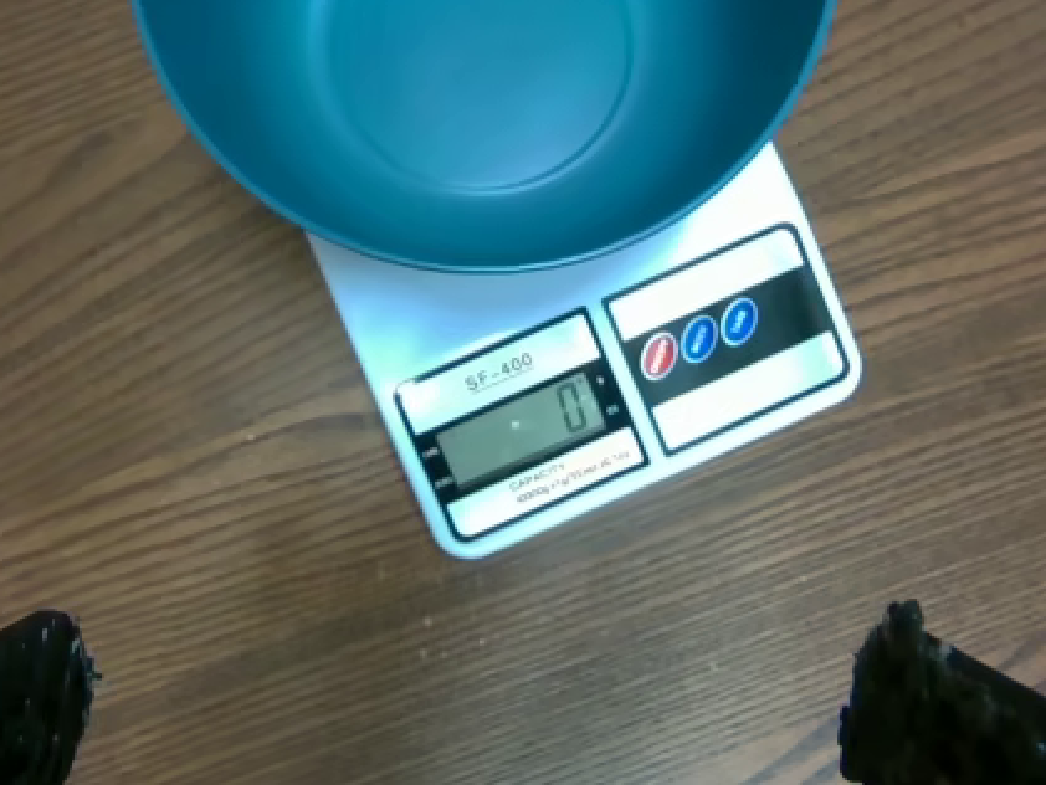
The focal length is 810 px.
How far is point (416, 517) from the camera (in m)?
0.275
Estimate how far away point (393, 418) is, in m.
0.257
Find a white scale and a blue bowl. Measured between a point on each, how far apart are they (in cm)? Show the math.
White scale: at (570, 381), depth ≈ 25.9 cm
Blue bowl: at (483, 95), depth ≈ 24.9 cm
Difference in the image plane ≈ 9.2 cm
Depth difference = 25.9 - 24.9 = 1.0 cm
Straight-line distance = √(difference in the image plane² + depth difference²) = √(9.2² + 1.0²) = 9.3 cm
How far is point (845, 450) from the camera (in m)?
0.277
